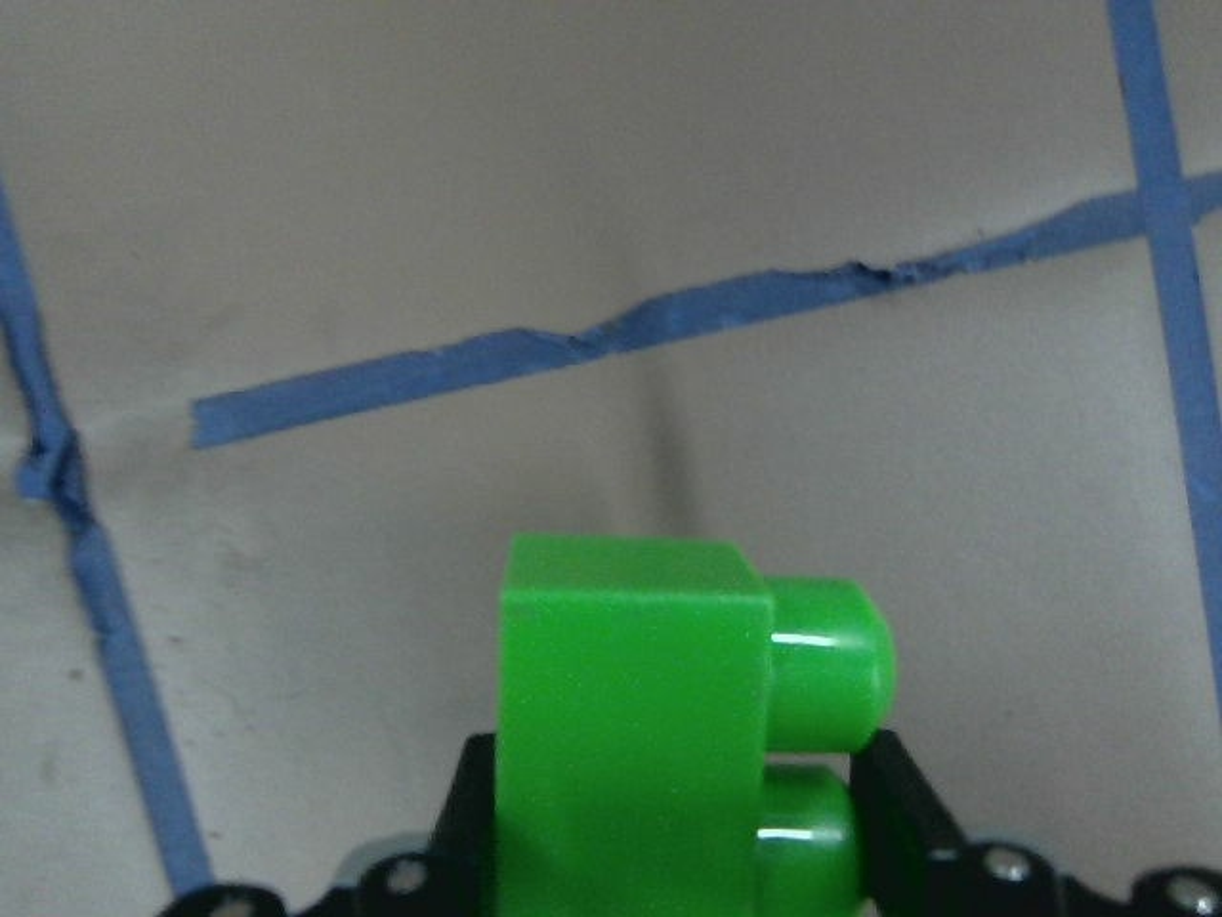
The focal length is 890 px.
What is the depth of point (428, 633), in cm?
19.3
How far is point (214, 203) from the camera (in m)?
0.18
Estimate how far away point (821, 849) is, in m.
0.13
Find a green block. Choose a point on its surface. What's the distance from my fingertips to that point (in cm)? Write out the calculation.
Where the fingertips would meet: at (680, 778), depth ≈ 16.0 cm
Green block: at (659, 667), depth ≈ 12.4 cm
Ahead = object depth - fingertip depth = 12.4 - 16.0 = -3.6 cm
Right of the fingertips ≈ -0.6 cm
Down from the fingertips ≈ -2.9 cm
Total distance = √(ahead² + right² + down²) = √((-3.6)² + (-0.6)² + (-2.9)²) = 4.7 cm
